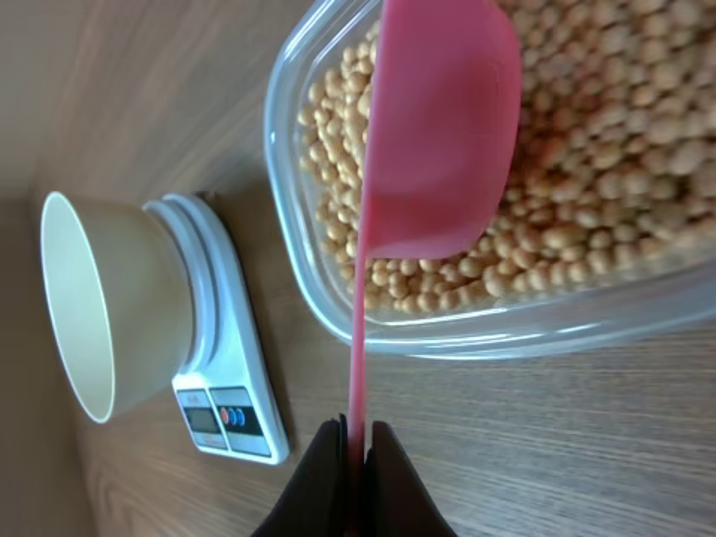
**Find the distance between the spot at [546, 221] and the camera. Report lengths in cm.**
13.5 centimetres

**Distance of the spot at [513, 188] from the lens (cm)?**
14.1 centimetres

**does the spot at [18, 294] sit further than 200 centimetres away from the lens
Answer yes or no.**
no

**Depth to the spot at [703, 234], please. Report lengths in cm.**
11.1 centimetres

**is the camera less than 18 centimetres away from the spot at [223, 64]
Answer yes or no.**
no

